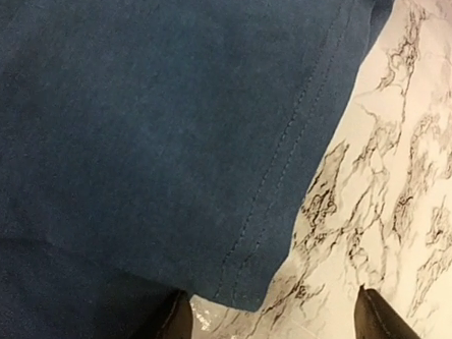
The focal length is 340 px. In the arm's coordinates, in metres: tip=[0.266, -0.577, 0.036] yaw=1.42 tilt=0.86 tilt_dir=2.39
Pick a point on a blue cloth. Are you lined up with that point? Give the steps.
Blue cloth: at (156, 41)
Going straight down, the gripper lands at: (242, 296)
Error right in the image ≈ -0.035 m
Error up in the image ≈ 0.085 m
Image right, in the arm's axes = (cos(yaw), sin(yaw)) = (cos(1.42), sin(1.42)) = (0.150, 0.989)
Image up, in the arm's axes = (-sin(yaw), cos(yaw)) = (-0.989, 0.150)
Move = error right * image right + error up * image up = -0.035 * (0.150, 0.989) + 0.085 * (-0.989, 0.150) = (-0.089, -0.022) m
Target = tip + move = (0.266, -0.577) + (-0.089, -0.022) = (0.177, -0.599) m
Distance to move = sqrt((-0.089)^2 + (-0.022)^2) = 0.092 m
Lined up (within 0.02 m)? 0.092 >= 0.02, so no
